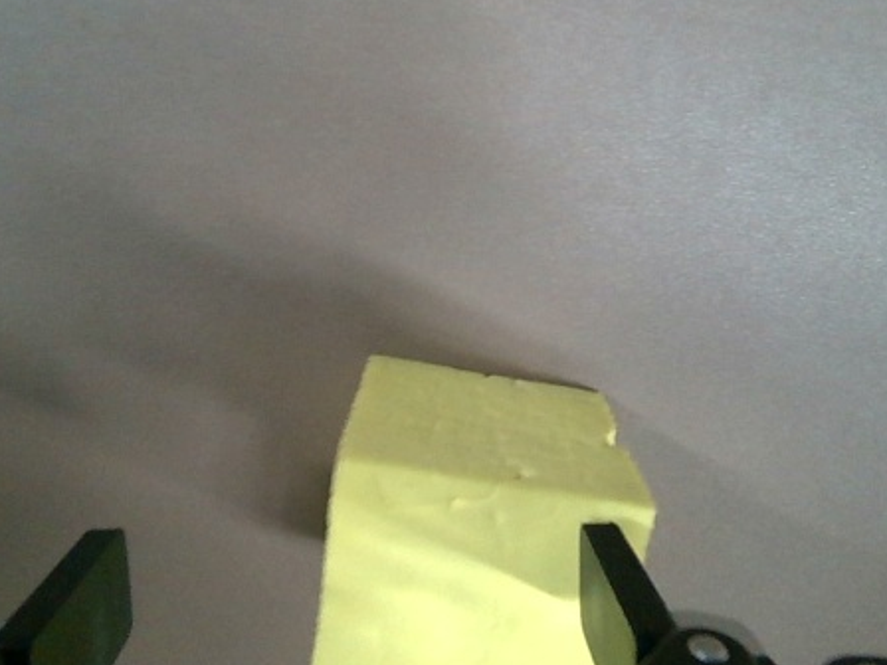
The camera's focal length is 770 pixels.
From the wrist camera, does the yellow block near column 470, row 559 show up left or right of the gripper?
right
At what distance from the camera does the yellow block near column 470, row 559 appear?
roughly 14.4 centimetres
